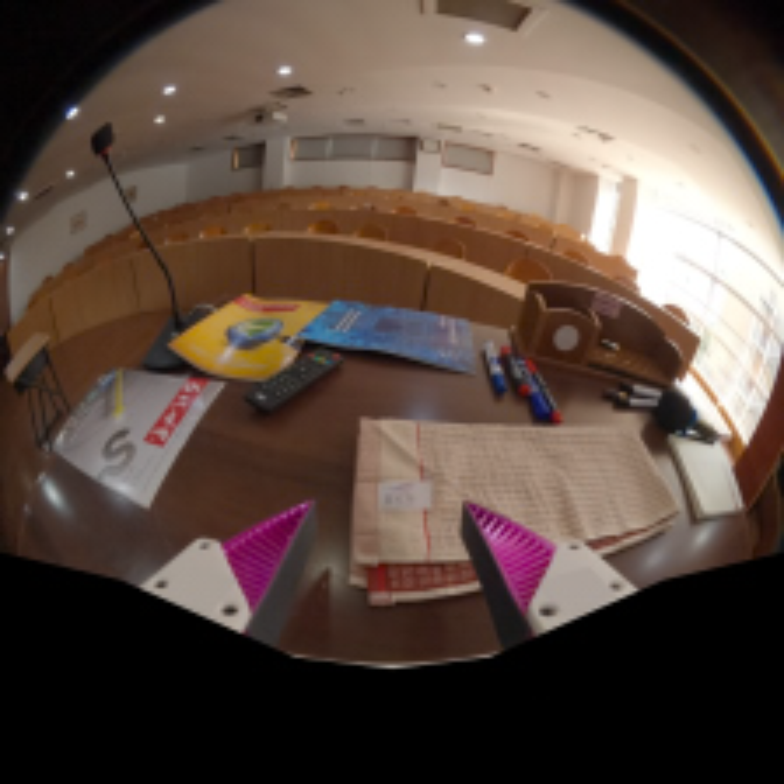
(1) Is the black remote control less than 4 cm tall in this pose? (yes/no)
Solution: Yes
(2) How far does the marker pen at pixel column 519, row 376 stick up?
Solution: 1.7 cm
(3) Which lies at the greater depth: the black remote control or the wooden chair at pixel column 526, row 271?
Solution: The wooden chair
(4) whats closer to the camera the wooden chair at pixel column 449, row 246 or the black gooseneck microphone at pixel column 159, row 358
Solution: The black gooseneck microphone
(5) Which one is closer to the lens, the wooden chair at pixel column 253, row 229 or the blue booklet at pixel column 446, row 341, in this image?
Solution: The blue booklet
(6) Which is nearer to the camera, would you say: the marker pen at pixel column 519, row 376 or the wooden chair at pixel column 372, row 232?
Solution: The marker pen
